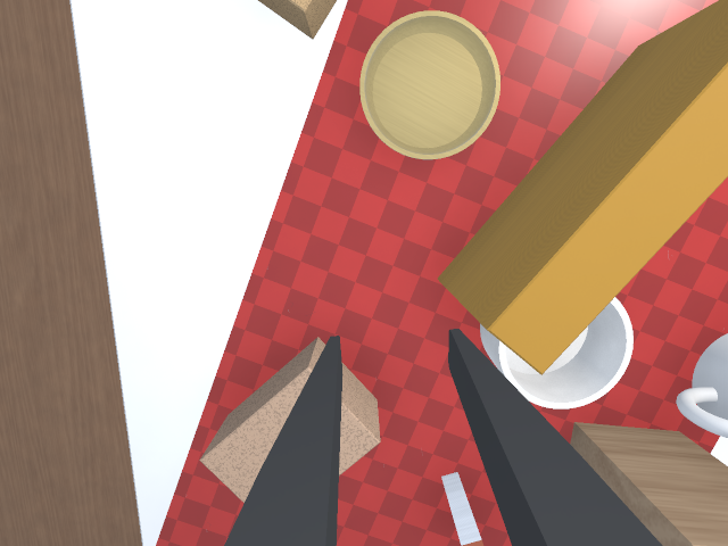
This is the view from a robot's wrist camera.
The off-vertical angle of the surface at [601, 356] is 1°.
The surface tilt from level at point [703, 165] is 0°.
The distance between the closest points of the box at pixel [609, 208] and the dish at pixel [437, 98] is 0.041 m.
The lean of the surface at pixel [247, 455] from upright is 90°.
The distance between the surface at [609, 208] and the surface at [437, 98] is 0.144 m.
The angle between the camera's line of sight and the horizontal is 81°.
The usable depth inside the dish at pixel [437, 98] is 0.011 m.
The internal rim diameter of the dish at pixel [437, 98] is 0.080 m.
